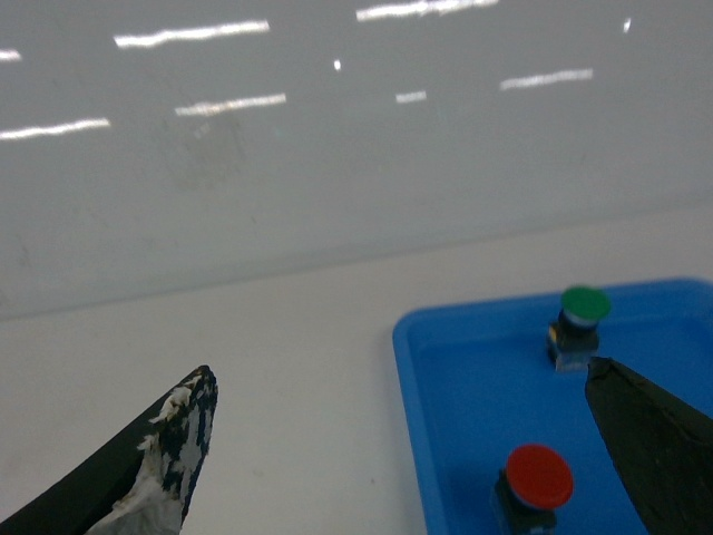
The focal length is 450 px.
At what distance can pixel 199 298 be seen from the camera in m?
0.512

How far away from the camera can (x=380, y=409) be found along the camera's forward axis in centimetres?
38.4

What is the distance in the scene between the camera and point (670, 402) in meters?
0.081

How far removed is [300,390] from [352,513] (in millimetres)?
119

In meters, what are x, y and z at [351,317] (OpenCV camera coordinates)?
(-0.016, 0.040, 0.474)

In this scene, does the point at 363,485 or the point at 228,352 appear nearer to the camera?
the point at 363,485

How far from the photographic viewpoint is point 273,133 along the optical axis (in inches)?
19.12

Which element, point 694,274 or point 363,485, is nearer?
point 363,485

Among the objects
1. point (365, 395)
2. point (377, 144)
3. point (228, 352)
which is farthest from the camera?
point (377, 144)

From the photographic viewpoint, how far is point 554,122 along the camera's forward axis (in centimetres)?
53.2

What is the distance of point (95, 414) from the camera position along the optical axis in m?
0.401

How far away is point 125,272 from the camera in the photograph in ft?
1.715

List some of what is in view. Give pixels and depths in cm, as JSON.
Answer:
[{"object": "red button", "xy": [539, 477], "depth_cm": 25.9}]

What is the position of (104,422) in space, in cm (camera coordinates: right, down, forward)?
(-23.0, 12.7, 39.4)

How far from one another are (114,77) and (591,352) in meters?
0.514

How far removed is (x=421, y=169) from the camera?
0.529 metres

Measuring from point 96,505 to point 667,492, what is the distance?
9.3 cm

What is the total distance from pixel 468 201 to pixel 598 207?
0.604 feet
